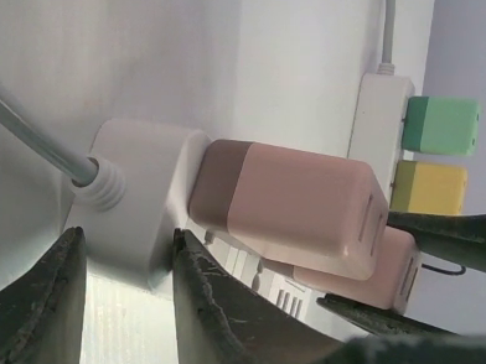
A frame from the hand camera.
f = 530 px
Operator: is point (168, 347) nearer to camera compared to point (356, 55)
Robot: yep
Operator: Can you tell how much farther the camera is from point (424, 296) than from point (187, 153)? [metres] No need to be exact.
Robot: 0.64
Operator: depth of point (405, 156) relative to point (335, 41), how much more
[metres] No need to be exact.
Robot: 0.09
